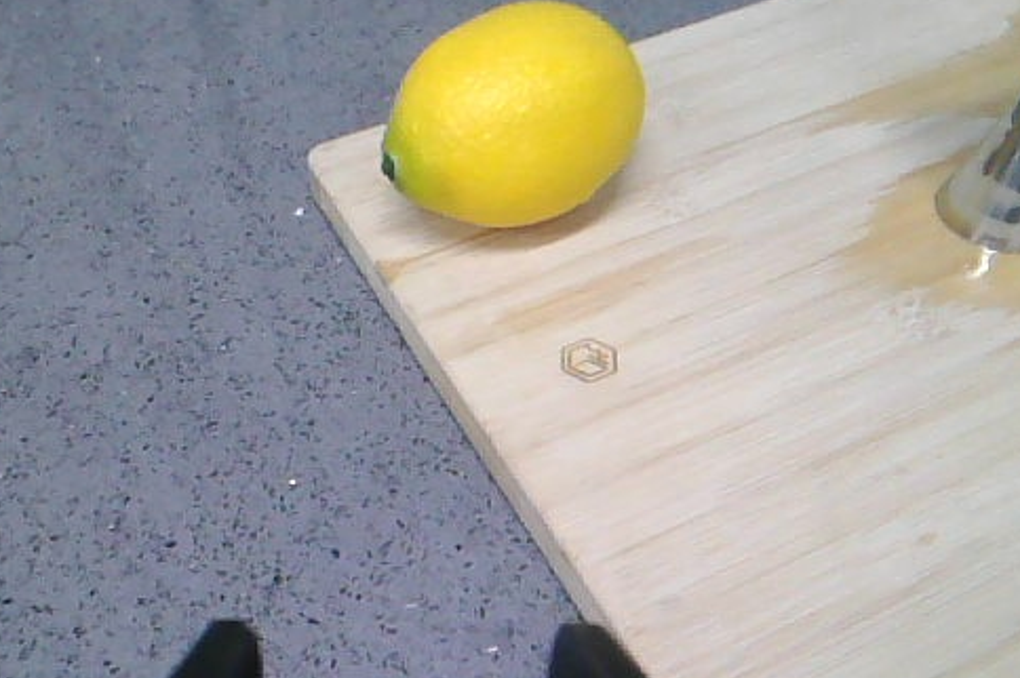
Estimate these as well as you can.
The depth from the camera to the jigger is 33.0 centimetres.
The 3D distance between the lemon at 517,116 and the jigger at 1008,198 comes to 16.2 centimetres.
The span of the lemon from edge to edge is 7.3 centimetres.
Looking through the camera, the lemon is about 29.9 centimetres away.
